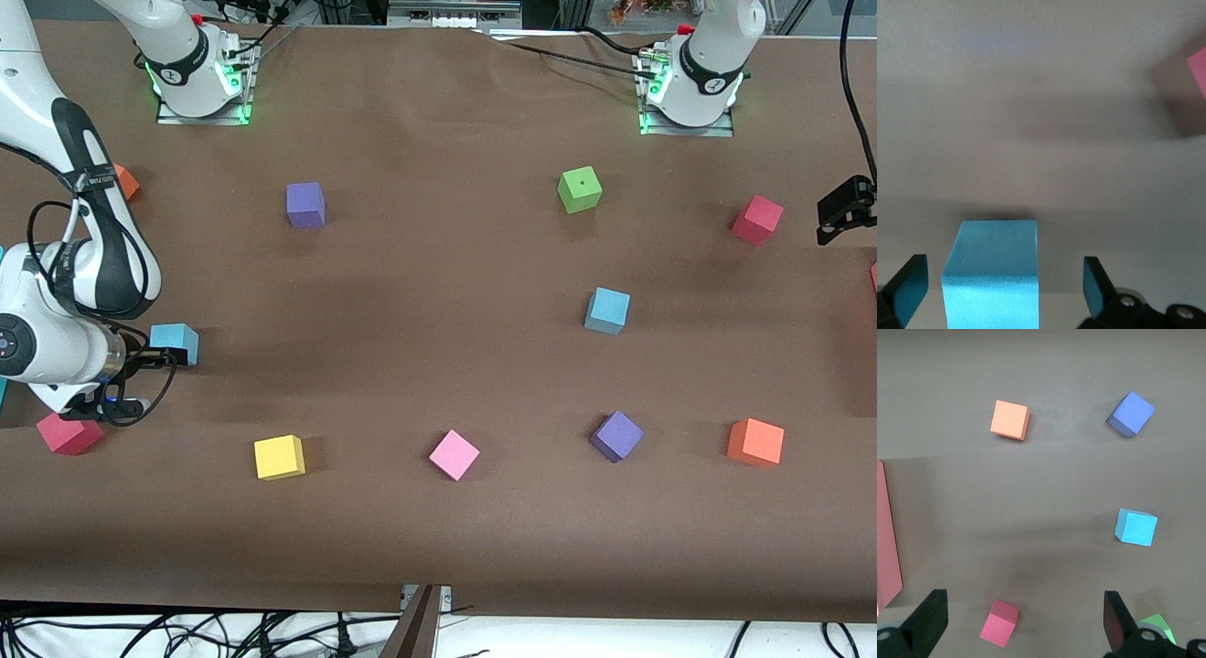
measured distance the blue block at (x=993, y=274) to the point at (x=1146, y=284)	15.2 centimetres
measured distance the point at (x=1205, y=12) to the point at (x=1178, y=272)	19.8 centimetres
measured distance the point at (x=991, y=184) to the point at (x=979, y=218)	3.1 centimetres
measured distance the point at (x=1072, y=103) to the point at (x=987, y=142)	6.4 centimetres
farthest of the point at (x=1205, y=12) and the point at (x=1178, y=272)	the point at (x=1178, y=272)
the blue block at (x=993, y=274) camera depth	15.2 centimetres
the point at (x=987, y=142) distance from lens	18.6 centimetres
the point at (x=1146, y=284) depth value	23.6 centimetres
